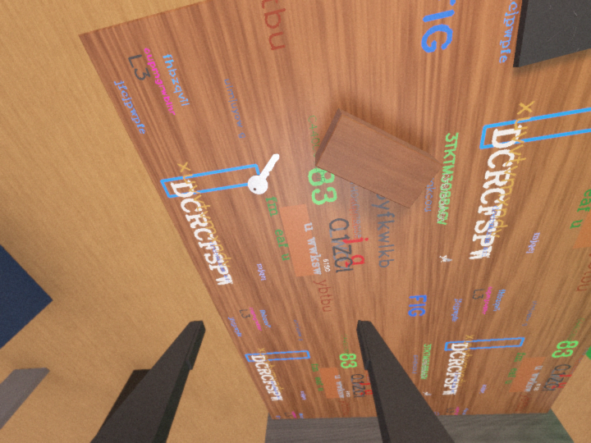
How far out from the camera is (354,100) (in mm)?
255

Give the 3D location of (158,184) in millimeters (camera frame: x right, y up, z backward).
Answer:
(-165, 44, -315)

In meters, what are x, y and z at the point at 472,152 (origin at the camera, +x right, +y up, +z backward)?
(0.186, 0.072, -0.275)

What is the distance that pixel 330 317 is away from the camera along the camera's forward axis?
0.424m

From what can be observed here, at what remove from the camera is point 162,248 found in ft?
4.295

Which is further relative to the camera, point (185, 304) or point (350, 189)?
point (185, 304)

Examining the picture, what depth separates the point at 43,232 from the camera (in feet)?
4.260

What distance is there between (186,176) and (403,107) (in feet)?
0.807

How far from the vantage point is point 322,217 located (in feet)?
1.072

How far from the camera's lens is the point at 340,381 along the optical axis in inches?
20.65

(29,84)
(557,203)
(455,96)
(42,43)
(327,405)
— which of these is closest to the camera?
(455,96)

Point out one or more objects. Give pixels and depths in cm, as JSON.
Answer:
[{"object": "block", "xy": [375, 159], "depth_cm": 24.8}, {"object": "tile", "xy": [552, 29], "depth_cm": 21.3}, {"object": "key", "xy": [261, 178], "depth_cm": 30.0}]

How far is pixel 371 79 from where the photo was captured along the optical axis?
0.245 m

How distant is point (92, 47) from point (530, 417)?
0.932 metres

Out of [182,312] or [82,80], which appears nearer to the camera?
[82,80]

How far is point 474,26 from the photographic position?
22.1 cm

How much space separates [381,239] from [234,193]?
7.66 inches

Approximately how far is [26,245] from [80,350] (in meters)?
0.936
